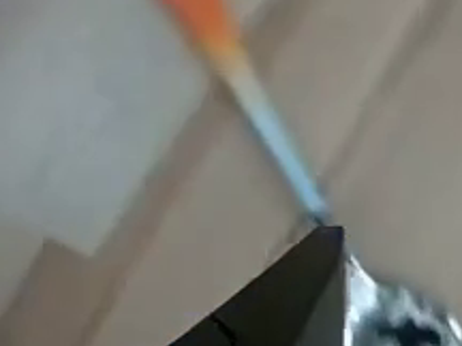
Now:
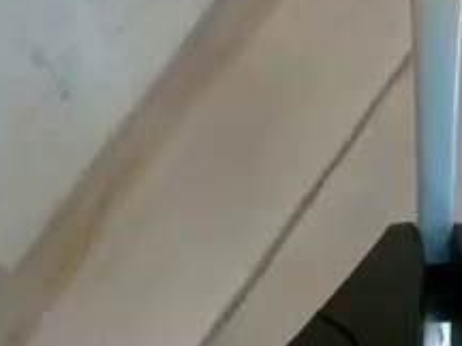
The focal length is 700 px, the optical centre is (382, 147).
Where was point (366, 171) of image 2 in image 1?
[360, 168]
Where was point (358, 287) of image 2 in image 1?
on the gripper
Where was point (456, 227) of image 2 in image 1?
on the gripper
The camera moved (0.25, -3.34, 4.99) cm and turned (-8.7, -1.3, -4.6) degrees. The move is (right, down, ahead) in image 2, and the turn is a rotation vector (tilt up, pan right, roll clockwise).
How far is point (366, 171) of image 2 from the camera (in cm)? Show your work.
In image 1: (360, 168)
Lens distortion: small
Corrected for the turn = (360, 168) rotated by (8.7, 1.3, 4.6) degrees = (378, 60)
Disparity in y = 60 - 171 = -111 px
Pixels from centre = 60 - 147 = -87 px
Depth = (focal length * move down - pixels from centre * move ahead) / disparity = (700 * (-3.34) - (-87) * 4.99) / (-111) = (-2338 - (-434.13)) / (-111) = -1903.87 / (-111) = 17.2 cm
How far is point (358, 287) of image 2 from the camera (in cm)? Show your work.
In image 1: it moves with the camera, so can't triangulate
Depth by eye: about 8.2 cm
